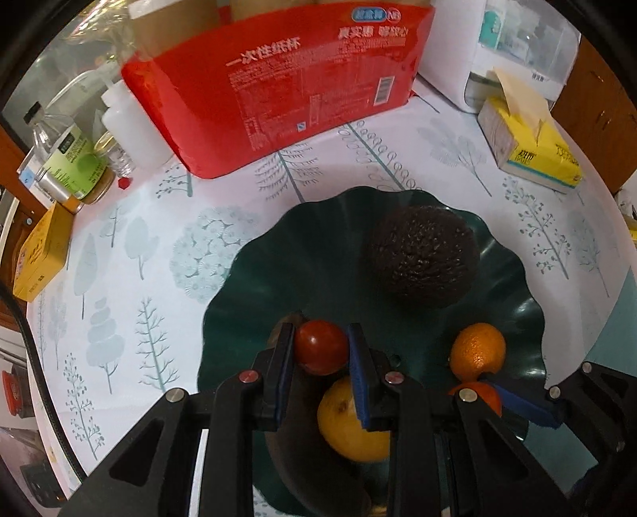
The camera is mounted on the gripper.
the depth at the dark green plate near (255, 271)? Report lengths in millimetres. Estimated at 156 millimetres.
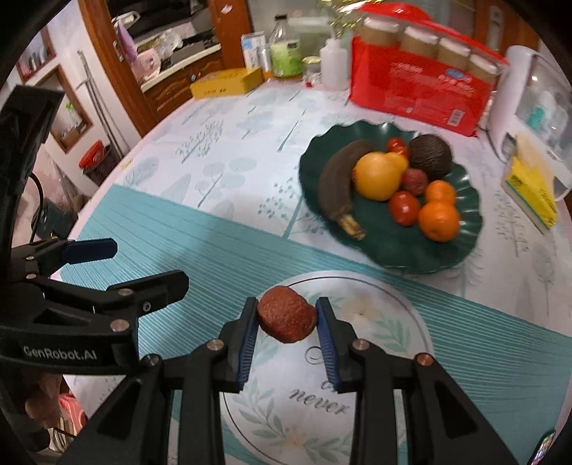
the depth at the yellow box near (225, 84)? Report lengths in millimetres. Estimated at 417 millimetres.
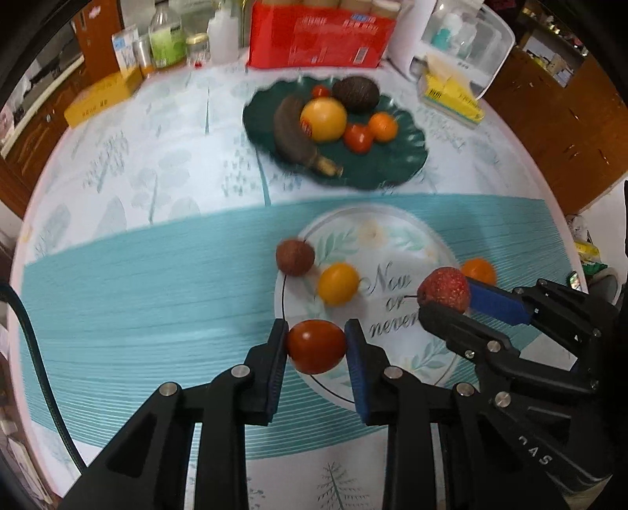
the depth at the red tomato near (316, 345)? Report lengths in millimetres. Estimated at 106 millimetres.
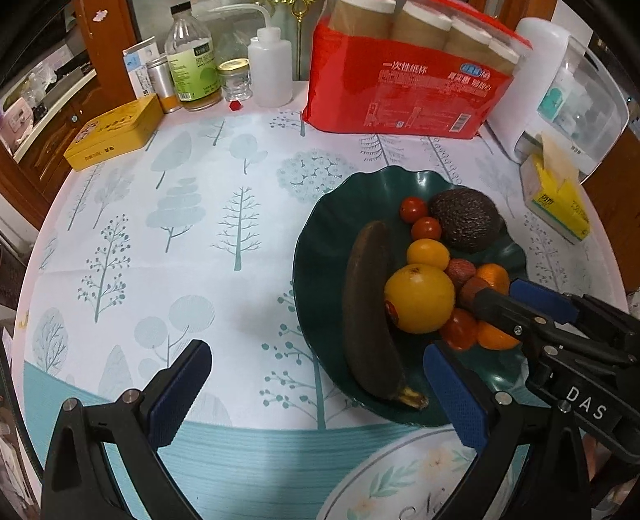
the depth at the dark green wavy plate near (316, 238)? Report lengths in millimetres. Estimated at 205 millimetres.
